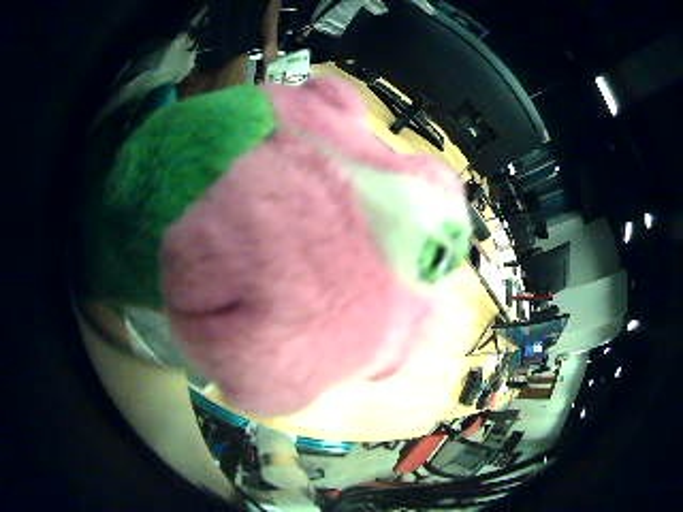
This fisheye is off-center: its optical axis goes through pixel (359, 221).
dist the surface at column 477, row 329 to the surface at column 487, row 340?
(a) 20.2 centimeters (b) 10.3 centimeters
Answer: a
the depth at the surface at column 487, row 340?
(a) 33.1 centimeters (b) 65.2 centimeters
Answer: b
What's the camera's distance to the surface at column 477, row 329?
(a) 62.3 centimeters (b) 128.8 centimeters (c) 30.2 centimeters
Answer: a
